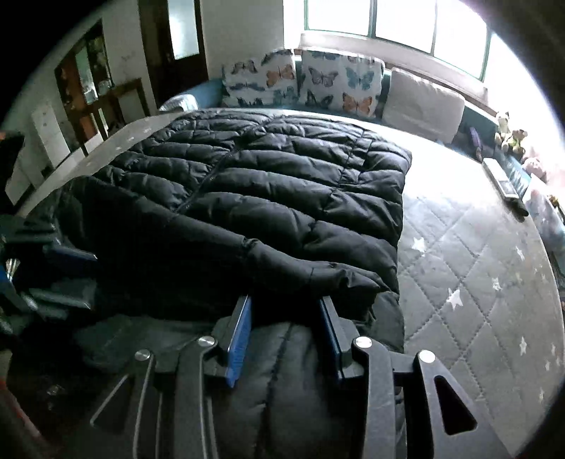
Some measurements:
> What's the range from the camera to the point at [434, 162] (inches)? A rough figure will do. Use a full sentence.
In this image, the depth of the point at [434, 162] is roughly 11 in.
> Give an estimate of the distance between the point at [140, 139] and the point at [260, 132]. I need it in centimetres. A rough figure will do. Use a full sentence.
The segment joining the point at [140, 139] and the point at [260, 132] has a length of 30 cm.
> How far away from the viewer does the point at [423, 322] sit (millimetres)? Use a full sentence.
The camera is separated from the point at [423, 322] by 132 mm.
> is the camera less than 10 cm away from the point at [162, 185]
nope
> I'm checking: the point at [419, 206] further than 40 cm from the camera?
nope
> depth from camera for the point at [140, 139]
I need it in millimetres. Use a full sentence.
Seen from the camera, the point at [140, 139] lies at a depth of 350 mm.
